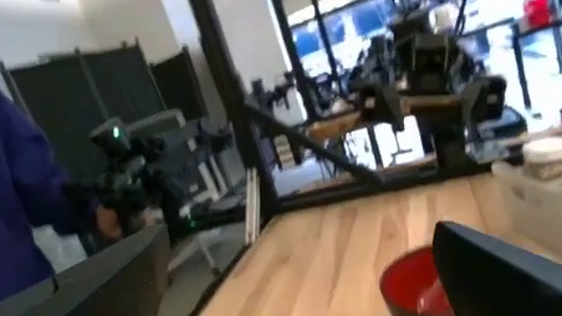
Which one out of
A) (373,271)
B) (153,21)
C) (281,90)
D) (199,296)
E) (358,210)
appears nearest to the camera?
(373,271)

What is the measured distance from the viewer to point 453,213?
0.585 metres

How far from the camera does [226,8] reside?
3917 mm

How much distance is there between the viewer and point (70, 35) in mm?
3675

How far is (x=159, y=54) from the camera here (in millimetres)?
3893

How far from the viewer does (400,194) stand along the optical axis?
2.369 feet

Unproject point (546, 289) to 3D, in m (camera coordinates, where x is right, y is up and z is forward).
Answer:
(0.046, -0.023, 0.069)

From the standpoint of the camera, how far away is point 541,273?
7.4 centimetres

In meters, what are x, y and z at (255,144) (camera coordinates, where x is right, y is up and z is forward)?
(-0.050, 0.025, 0.797)

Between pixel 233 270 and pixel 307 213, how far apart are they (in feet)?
0.695

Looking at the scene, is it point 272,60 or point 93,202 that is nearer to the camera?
point 93,202

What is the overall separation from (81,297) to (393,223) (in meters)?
0.599

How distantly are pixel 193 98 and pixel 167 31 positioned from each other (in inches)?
30.13

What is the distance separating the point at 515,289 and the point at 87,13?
4505 millimetres

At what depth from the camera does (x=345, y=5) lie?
4.219m

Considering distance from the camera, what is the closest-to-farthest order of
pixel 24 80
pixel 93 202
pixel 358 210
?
pixel 358 210, pixel 93 202, pixel 24 80

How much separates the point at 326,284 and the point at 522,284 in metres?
0.454

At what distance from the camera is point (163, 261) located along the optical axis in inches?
3.87

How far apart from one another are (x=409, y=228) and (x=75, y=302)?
0.571 metres

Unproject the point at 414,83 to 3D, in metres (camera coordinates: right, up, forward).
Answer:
(0.185, 0.102, 0.570)

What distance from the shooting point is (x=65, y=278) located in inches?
2.84

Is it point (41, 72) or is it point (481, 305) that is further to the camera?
point (41, 72)

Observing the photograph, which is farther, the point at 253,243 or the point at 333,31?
the point at 333,31
